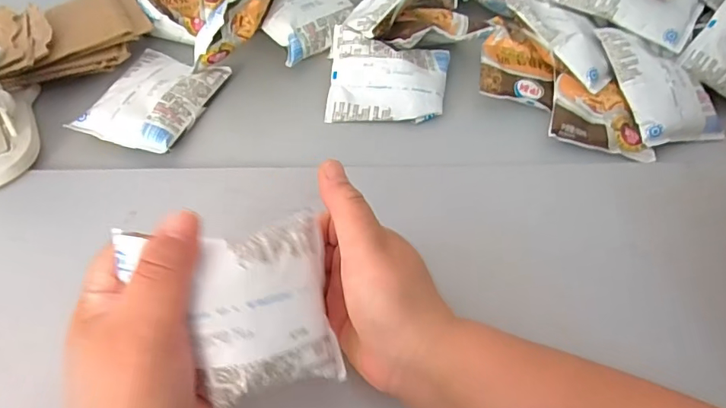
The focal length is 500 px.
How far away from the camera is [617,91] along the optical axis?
47.6cm

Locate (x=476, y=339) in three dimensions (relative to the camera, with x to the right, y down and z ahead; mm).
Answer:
(60, 72, 264)

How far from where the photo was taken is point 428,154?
0.492 m

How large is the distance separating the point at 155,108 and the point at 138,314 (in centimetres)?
27.9

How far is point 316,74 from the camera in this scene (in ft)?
1.733

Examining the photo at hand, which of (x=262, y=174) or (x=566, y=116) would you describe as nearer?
(x=262, y=174)

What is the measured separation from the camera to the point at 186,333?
0.235m

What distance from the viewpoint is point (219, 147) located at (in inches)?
18.47

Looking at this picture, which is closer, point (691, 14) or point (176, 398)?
point (176, 398)

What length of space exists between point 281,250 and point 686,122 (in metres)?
0.406

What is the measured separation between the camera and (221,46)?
478 millimetres

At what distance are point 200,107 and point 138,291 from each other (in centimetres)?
28.8

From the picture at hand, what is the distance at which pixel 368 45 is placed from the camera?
0.479 meters

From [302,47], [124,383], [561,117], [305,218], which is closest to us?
[124,383]

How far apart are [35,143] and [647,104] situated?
1.796 feet

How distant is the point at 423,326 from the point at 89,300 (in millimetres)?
165

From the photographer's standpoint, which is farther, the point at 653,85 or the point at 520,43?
the point at 520,43

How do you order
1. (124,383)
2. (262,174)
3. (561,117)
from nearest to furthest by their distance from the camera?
(124,383) < (262,174) < (561,117)

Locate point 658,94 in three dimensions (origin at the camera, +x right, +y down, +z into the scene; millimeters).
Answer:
(274, -101, 462)

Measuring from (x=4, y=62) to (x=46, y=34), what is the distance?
0.047 metres

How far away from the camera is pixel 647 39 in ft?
1.618

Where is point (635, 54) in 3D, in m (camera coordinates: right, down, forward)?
(0.257, -0.142, 0.472)

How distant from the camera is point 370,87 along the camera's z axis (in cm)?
47.9
